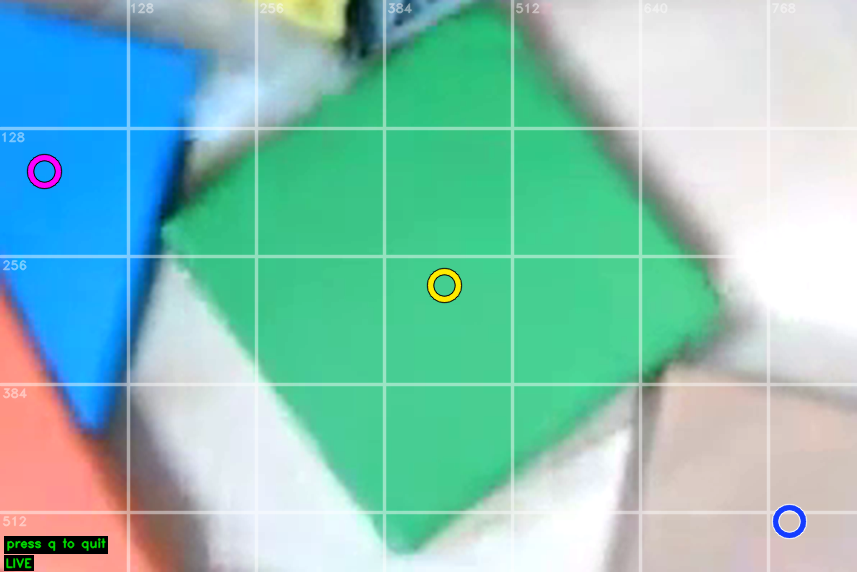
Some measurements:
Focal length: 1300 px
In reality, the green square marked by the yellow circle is 3.6 centimeters wide.
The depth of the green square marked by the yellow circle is 11.4 centimeters.
